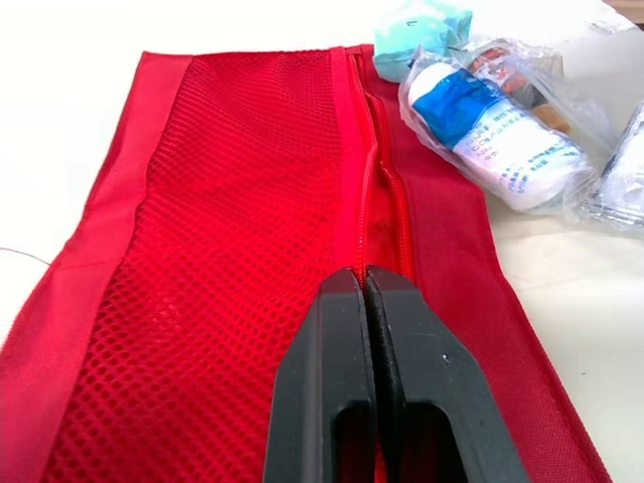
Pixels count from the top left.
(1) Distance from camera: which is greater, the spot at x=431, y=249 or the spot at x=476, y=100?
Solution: The spot at x=476, y=100
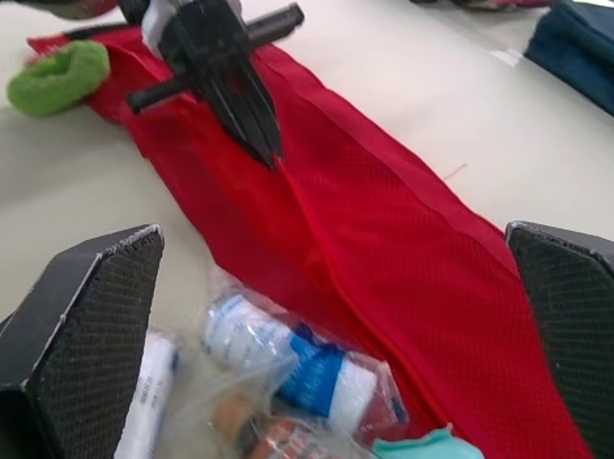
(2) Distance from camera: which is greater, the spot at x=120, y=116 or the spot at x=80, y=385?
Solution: The spot at x=120, y=116
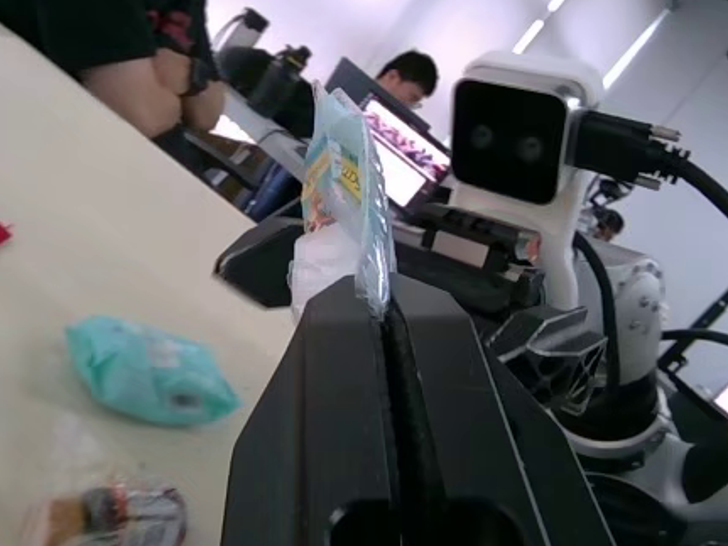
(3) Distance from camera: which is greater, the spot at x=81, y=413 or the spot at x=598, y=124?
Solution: The spot at x=81, y=413
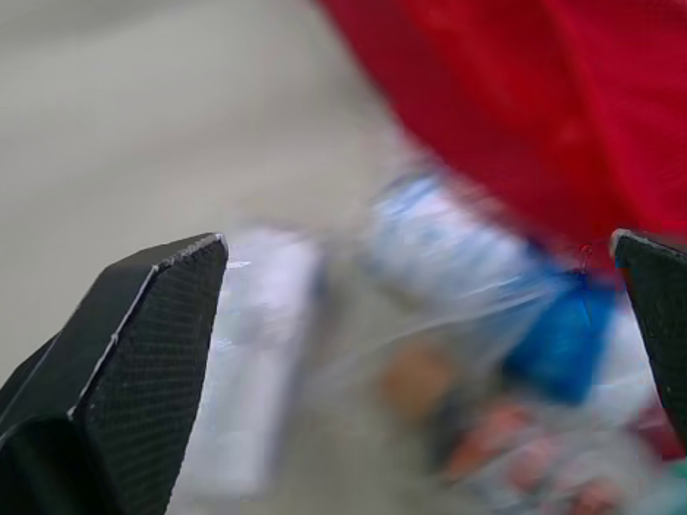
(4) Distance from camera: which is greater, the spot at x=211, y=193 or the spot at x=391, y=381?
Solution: The spot at x=211, y=193
